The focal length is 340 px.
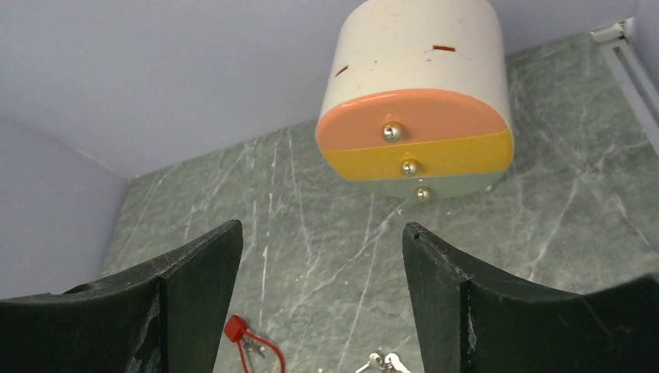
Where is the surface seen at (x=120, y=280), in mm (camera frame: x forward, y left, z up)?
(83, 53, -24)

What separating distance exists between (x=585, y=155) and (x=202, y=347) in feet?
1.759

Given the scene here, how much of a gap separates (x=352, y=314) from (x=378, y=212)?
166 millimetres

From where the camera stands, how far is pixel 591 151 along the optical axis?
0.461m

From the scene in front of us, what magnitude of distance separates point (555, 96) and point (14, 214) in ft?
3.535

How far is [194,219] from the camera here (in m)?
0.761

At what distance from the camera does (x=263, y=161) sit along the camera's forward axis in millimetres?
743

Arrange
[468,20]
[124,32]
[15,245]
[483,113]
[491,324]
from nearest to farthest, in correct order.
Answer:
1. [491,324]
2. [483,113]
3. [468,20]
4. [124,32]
5. [15,245]

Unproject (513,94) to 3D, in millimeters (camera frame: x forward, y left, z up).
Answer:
(552, -293, 149)

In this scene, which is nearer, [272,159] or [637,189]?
[637,189]

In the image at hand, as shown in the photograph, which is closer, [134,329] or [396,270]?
[134,329]

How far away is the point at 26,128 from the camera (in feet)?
2.560

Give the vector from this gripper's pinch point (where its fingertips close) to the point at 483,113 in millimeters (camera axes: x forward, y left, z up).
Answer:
(176, -149, 88)

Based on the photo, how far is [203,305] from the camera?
4.14 inches

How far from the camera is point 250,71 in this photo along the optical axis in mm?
628

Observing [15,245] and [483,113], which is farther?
[15,245]

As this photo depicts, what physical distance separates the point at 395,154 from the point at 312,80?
31.0 cm

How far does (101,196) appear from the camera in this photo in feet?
2.958

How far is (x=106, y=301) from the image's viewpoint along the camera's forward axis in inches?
2.51

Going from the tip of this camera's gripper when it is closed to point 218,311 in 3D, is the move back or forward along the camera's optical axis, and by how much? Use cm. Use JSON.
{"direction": "back", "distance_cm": 3.0}

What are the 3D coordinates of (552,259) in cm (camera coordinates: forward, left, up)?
(42.7, -27.7, -9.6)

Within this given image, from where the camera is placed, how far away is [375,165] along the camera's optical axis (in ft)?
1.445

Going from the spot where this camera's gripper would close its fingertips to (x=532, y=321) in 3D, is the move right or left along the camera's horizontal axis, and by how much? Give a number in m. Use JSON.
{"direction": "right", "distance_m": 0.036}

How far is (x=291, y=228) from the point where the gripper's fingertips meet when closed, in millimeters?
491

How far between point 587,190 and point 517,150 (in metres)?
0.107

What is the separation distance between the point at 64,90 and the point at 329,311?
69.0cm

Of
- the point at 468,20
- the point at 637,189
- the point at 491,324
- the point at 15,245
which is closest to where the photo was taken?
the point at 491,324
